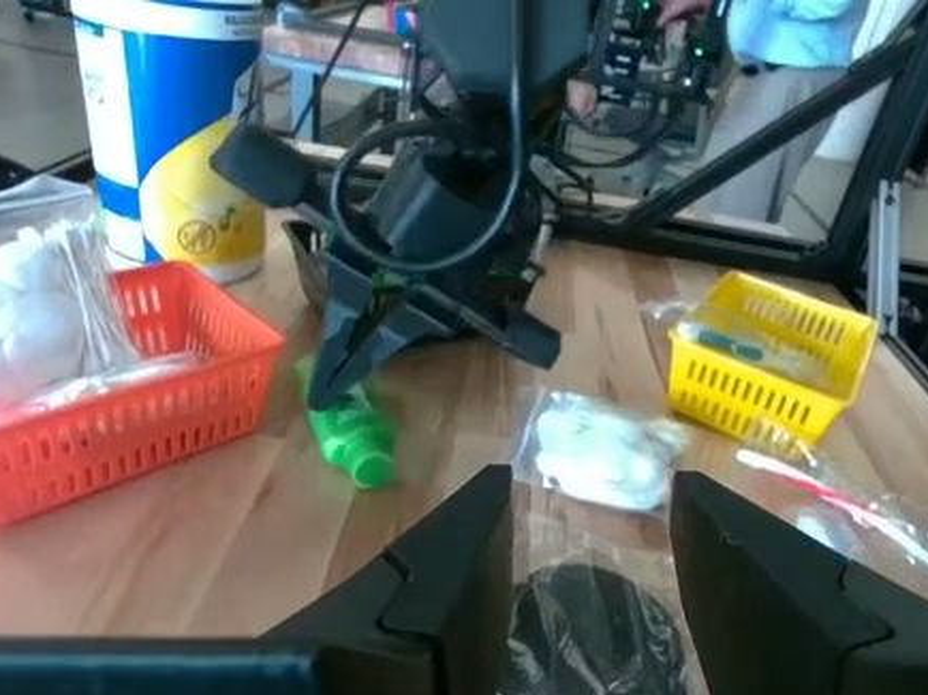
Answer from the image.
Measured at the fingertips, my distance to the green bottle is 10.1 inches.
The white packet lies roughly 10.3 inches from the fingertips.
